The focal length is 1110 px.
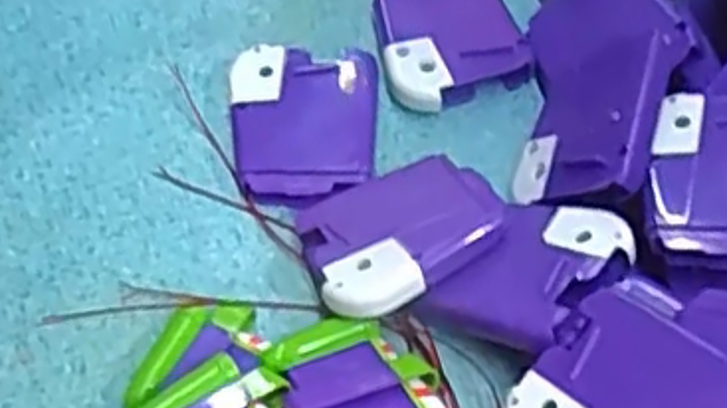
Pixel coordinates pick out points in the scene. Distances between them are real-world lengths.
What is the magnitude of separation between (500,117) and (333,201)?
0.07 meters

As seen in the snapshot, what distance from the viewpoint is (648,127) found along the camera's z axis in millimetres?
342

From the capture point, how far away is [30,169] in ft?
1.27

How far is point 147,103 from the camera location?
0.40m

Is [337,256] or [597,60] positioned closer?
[337,256]

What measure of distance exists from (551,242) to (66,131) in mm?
176

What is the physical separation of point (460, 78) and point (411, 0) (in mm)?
42

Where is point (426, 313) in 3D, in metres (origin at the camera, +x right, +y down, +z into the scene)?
(0.019, 0.034, 0.338)

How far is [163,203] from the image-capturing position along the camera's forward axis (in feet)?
1.24

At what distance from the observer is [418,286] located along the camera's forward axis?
0.33 metres

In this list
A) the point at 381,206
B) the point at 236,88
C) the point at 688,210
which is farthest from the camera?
the point at 236,88

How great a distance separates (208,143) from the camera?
0.40m

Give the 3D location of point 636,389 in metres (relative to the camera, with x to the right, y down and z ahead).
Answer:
(0.073, 0.050, 0.295)

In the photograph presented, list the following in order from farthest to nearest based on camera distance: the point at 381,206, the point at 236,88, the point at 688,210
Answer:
the point at 236,88 > the point at 381,206 > the point at 688,210

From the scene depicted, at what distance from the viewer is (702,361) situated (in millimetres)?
289

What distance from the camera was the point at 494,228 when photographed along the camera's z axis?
13.34 inches

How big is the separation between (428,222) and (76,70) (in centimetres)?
15.3

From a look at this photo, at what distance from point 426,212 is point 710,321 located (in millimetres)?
92

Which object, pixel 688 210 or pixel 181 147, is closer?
pixel 688 210

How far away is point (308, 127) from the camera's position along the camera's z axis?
0.38 metres

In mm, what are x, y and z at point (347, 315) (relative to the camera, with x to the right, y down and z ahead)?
(-5, 33, 332)

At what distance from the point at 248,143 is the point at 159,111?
0.04 m

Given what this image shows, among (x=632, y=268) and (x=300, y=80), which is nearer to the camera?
(x=632, y=268)
